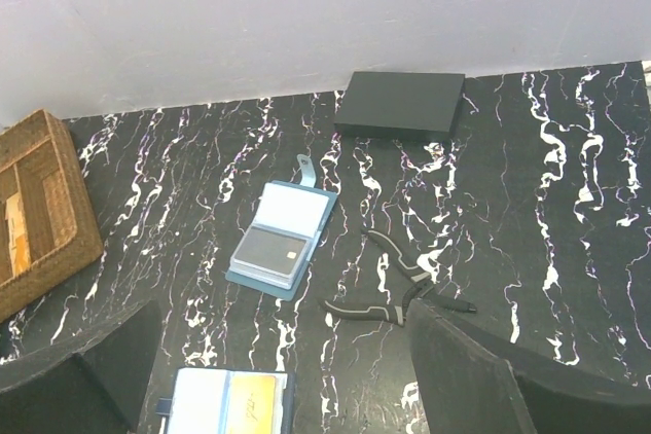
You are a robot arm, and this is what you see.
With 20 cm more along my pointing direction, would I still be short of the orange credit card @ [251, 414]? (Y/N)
N

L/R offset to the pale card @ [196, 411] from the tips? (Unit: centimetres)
The side-to-side move that centers the gripper on the pale card @ [196, 411] is 10.3 cm left.

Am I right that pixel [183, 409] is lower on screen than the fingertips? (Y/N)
Y.

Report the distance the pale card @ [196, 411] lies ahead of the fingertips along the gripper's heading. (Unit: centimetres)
The forward offset of the pale card @ [196, 411] from the gripper's fingertips along the tool axis is 10.9 cm.

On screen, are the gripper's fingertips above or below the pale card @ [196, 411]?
In the image, the gripper's fingertips are above the pale card @ [196, 411].

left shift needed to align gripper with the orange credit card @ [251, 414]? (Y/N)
Y

